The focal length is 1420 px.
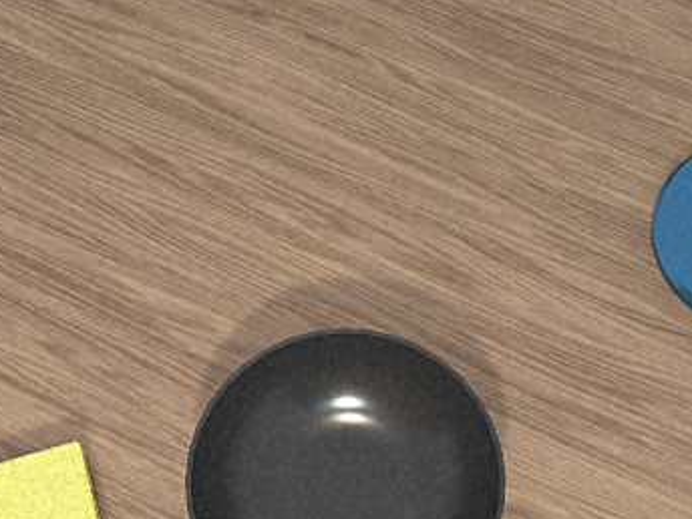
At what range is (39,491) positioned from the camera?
792mm

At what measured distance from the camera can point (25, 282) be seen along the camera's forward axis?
0.873 m

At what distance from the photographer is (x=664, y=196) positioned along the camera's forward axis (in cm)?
87.5

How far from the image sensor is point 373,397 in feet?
2.711
